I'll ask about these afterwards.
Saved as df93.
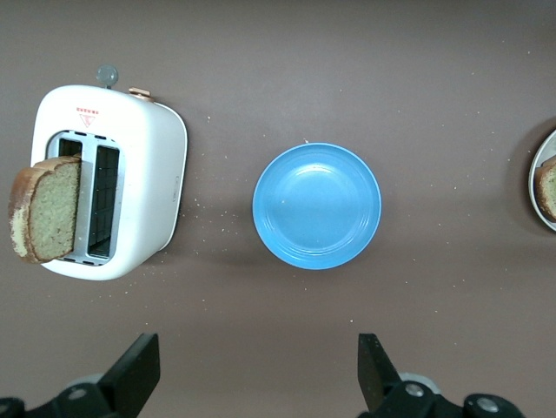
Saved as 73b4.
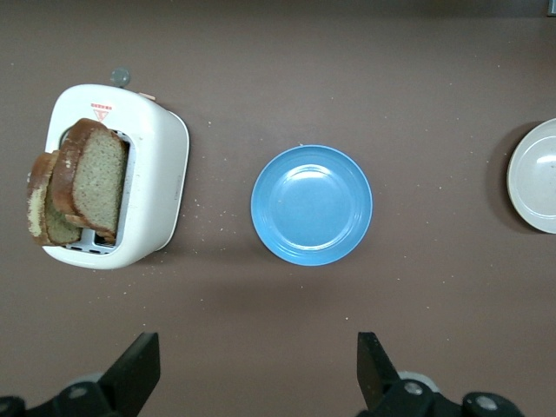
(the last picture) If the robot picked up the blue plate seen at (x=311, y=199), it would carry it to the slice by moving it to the left in the frame.
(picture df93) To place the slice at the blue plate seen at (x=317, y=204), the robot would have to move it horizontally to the right in the image.
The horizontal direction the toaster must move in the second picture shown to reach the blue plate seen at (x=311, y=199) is right.
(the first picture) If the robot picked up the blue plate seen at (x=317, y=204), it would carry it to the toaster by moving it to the left in the frame.
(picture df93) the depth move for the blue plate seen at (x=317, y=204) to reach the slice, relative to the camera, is closer
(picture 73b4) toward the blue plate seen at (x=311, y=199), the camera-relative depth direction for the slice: farther
